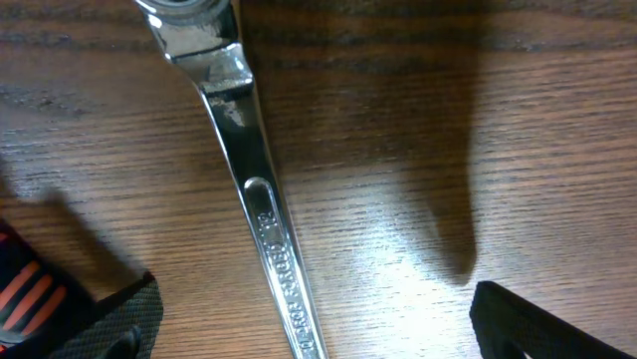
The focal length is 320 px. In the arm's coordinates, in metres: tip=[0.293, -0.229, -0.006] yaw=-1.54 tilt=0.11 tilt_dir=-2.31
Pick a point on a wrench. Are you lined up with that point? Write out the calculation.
Wrench: at (261, 208)
Going straight down, the gripper lands at: (314, 286)
Gap right in the picture ≈ -0.014 m
Gap up in the picture ≈ 0.030 m
Picture right, in the arm's axes = (cos(yaw), sin(yaw)) = (cos(-1.54), sin(-1.54)) = (0.031, -1.000)
Picture up, in the arm's axes = (-sin(yaw), cos(yaw)) = (1.000, 0.031)
Move = gap right × picture right + gap up × picture up = -0.014 × (0.031, -1.000) + 0.030 × (1.000, 0.031) = (0.030, 0.015) m
Target = tip + move = (0.293, -0.229) + (0.030, 0.015) = (0.323, -0.214) m
Length of the move = √(0.030² + 0.015²) = 0.034 m
Lined up (within 0.02 m)? 0.034 ≥ 0.02, so no
